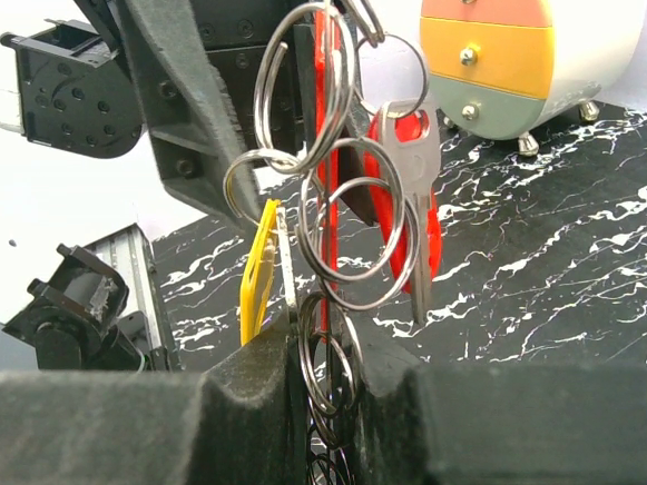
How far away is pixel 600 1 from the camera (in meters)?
0.481

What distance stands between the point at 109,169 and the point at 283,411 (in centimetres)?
67.6

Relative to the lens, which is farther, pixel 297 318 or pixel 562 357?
pixel 562 357

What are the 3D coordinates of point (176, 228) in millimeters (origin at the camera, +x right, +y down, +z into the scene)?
(-228, -22, 686)

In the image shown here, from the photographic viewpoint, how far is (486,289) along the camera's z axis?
1.407 feet

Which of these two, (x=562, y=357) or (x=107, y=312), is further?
(x=107, y=312)

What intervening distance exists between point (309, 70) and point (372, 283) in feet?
1.111

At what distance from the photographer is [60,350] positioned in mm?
361

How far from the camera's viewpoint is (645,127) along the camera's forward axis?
578mm

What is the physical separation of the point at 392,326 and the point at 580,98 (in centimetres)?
41.3

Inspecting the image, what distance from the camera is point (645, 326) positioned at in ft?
1.162

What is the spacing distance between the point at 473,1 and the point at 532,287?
1.161ft

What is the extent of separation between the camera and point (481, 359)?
1.215ft

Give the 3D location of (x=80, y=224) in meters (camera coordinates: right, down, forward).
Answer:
(-0.373, -0.028, 0.679)

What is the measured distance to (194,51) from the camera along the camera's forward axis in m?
0.136

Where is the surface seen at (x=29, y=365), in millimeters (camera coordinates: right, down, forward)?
(-349, 146, 523)

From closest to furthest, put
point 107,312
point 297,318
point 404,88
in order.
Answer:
point 297,318 < point 107,312 < point 404,88

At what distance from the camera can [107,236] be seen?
709 mm

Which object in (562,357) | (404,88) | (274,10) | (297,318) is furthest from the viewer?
(404,88)

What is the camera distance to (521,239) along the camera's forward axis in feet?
1.544

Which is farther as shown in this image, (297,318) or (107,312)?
(107,312)

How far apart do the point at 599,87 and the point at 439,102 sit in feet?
0.700

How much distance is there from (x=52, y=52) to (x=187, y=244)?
0.424 meters
